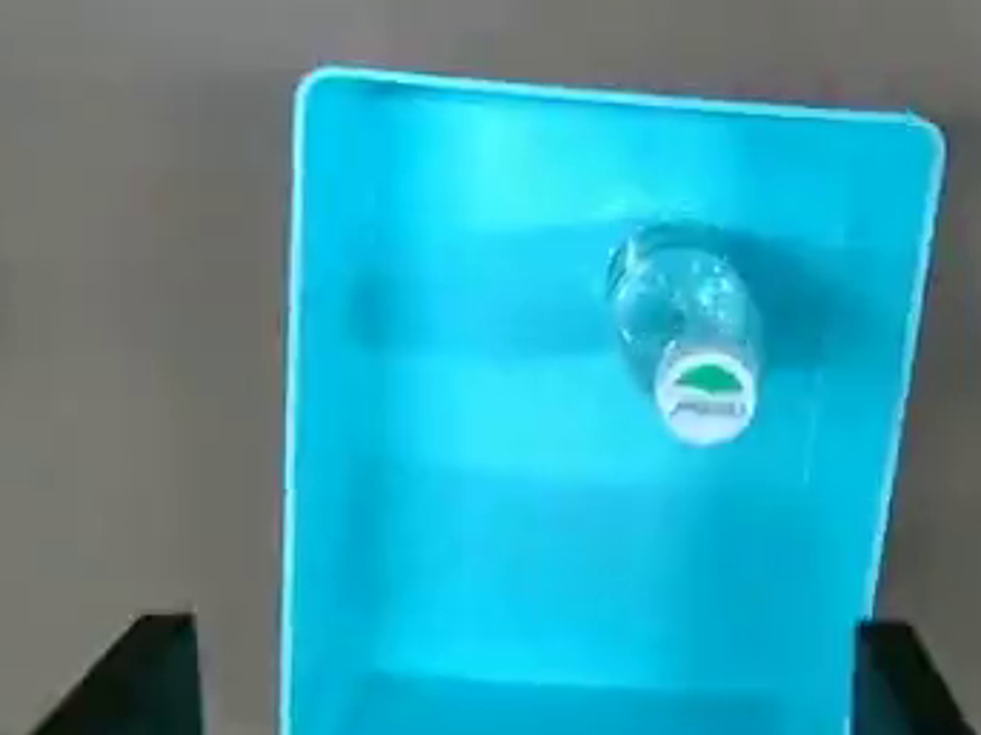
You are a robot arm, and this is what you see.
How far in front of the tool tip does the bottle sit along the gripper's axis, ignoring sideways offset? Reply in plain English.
Close to 211 mm.

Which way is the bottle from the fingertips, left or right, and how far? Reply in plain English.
Just about 36 mm to the right.

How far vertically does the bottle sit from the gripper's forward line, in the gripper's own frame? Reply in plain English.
Just 4 mm up.

